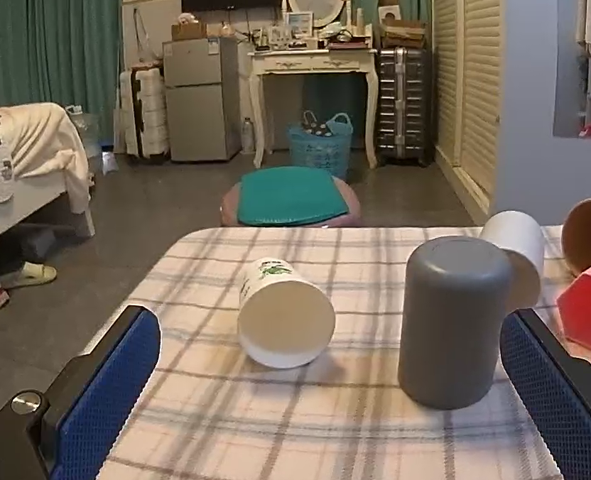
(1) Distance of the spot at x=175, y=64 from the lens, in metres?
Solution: 2.541
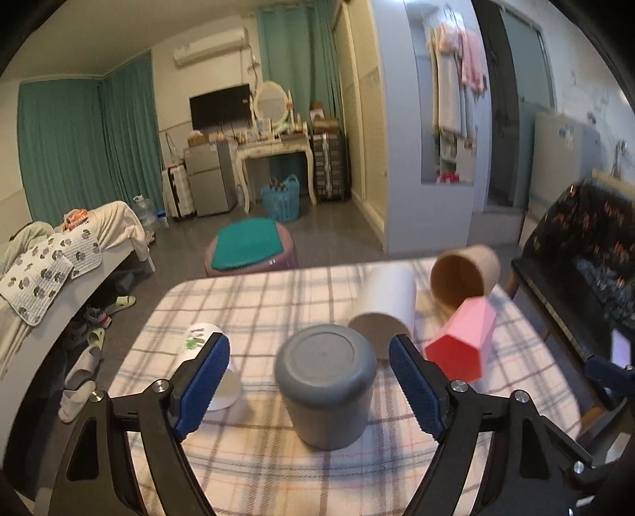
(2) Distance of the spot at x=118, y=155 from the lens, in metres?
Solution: 2.411
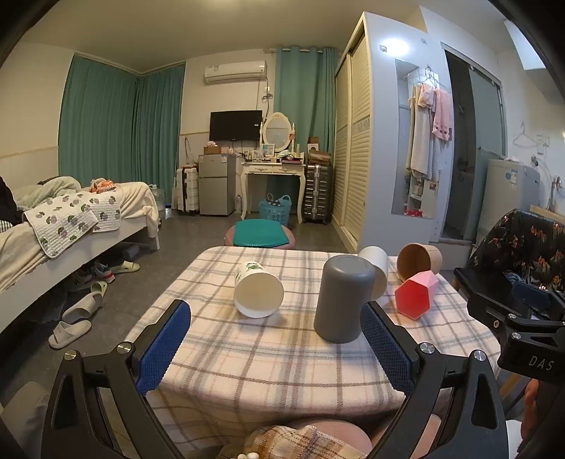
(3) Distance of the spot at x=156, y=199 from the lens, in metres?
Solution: 2.566
